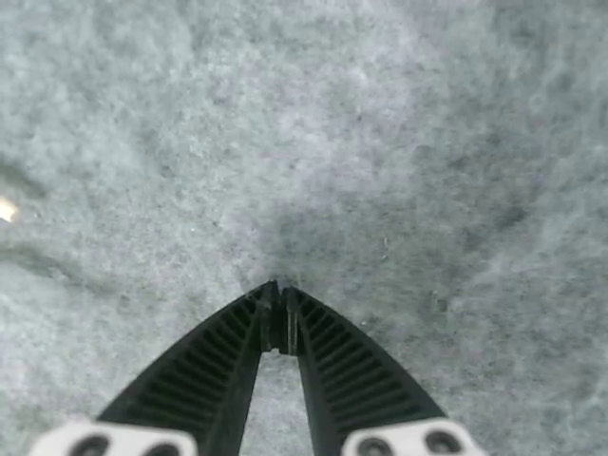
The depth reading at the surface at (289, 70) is 12.0 cm.
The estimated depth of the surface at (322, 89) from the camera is 12.0 cm.
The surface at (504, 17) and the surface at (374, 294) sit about 8.5 cm from each other.
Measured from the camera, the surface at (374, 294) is 12.6 cm away.
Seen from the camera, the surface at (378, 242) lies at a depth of 12.5 cm.
